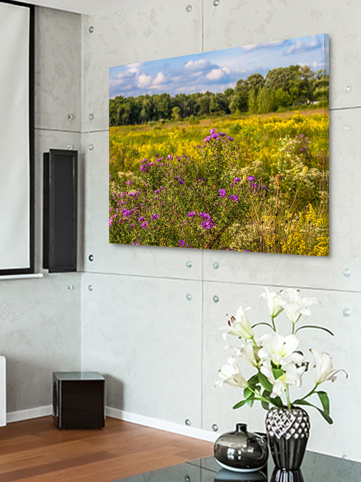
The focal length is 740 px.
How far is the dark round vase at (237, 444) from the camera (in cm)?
264.3
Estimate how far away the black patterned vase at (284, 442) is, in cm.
249.0
